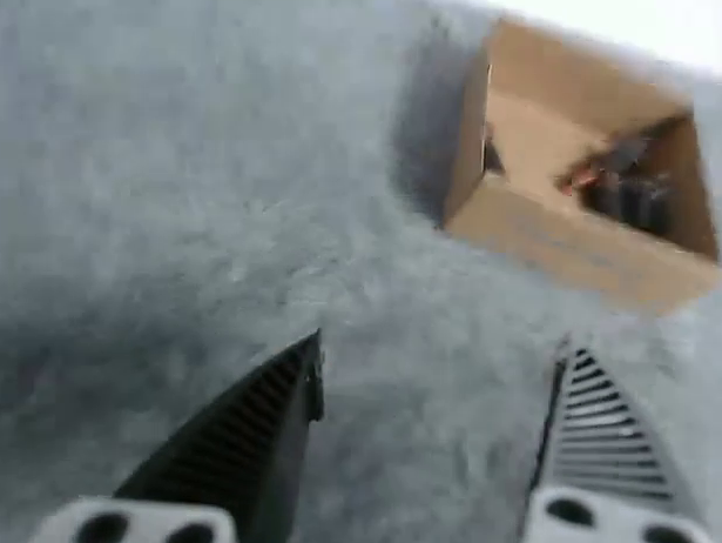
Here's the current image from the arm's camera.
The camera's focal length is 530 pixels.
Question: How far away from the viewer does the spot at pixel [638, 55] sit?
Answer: Roughly 49.3cm.

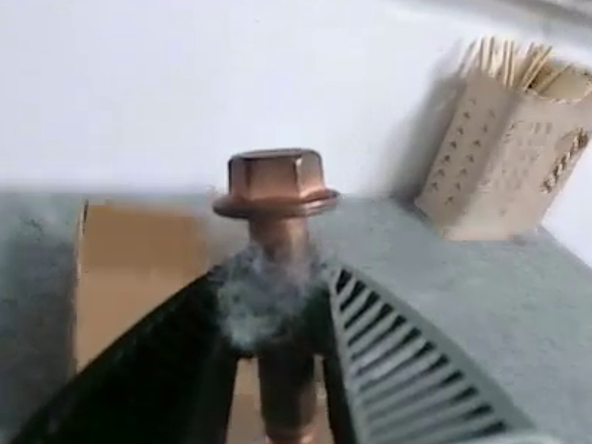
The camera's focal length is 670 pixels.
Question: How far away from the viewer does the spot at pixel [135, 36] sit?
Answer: Roughly 46.3cm.

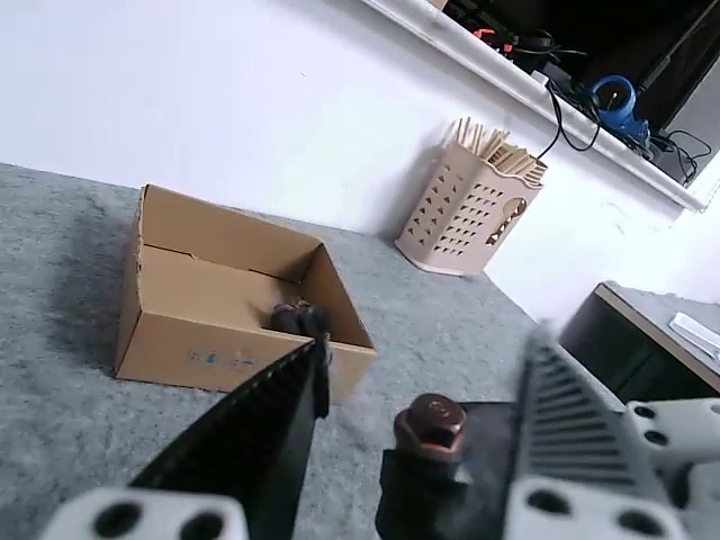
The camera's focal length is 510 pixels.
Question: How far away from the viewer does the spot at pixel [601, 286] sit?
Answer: Roughly 117.9cm.

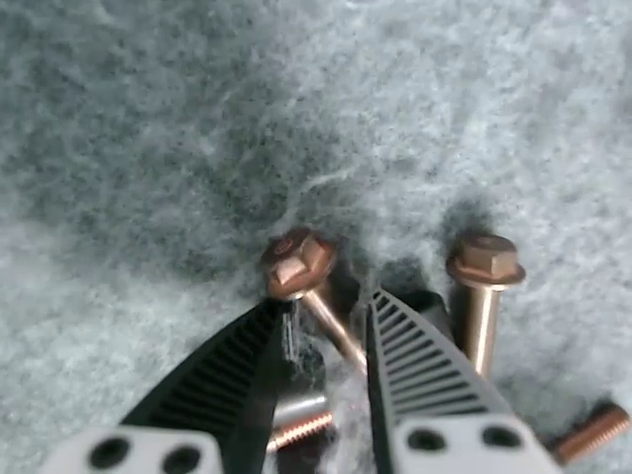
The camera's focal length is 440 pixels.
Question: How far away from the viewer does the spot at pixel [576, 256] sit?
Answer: Roughly 13.4cm.

